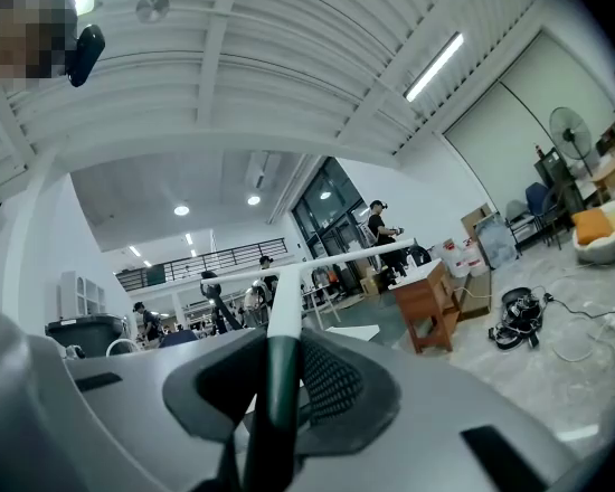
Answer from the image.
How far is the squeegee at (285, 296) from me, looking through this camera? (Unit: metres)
Roughly 0.123 metres from the viewpoint.
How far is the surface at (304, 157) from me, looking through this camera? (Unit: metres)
Roughly 5.179 metres from the viewpoint.
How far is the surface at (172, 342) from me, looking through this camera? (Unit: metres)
Roughly 1.093 metres from the viewpoint.
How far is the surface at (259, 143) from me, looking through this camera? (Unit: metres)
Roughly 1.633 metres from the viewpoint.
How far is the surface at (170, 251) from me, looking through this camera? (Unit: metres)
Roughly 5.487 metres from the viewpoint.
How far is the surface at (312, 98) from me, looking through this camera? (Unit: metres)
Roughly 1.606 metres from the viewpoint.
